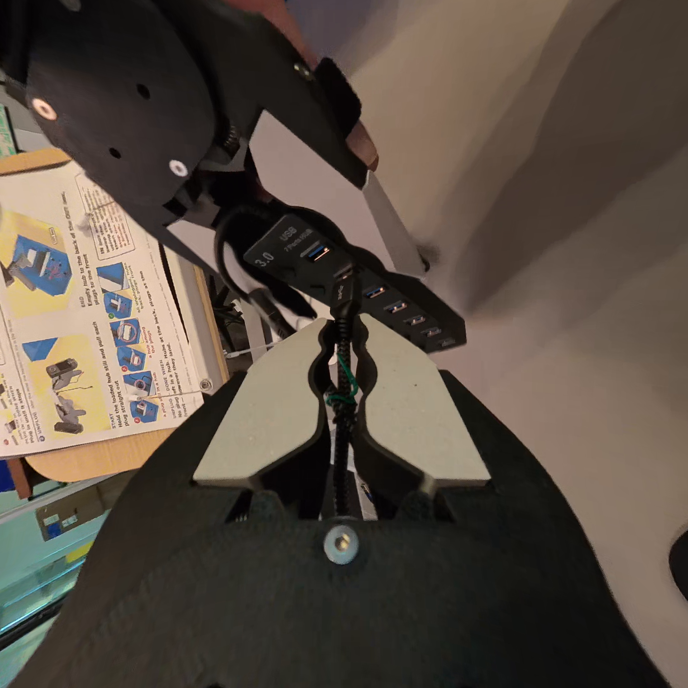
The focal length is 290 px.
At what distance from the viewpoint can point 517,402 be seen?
0.860 ft

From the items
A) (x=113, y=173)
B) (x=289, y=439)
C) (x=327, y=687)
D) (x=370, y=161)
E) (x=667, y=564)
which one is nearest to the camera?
(x=327, y=687)

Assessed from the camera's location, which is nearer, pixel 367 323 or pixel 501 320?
pixel 367 323

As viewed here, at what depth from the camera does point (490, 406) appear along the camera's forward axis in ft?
0.92

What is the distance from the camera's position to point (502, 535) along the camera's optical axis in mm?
54

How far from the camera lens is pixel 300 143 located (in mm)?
99

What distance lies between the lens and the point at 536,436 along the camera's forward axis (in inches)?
10.13

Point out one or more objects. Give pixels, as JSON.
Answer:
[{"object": "braided cable", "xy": [342, 372]}]

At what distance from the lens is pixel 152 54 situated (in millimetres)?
81

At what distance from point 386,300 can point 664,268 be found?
18.1 cm

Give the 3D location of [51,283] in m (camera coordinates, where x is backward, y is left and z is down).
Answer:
(-0.296, 0.300, -0.062)

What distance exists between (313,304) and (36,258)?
0.29 metres

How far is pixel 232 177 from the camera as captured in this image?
0.464ft

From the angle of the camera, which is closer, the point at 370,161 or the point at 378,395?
the point at 378,395

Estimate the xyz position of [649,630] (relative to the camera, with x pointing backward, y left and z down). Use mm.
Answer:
(-232, -245, 230)

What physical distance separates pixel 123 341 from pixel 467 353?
35.4 cm

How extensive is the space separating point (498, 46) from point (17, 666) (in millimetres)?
7115

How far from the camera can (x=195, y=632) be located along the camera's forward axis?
40mm
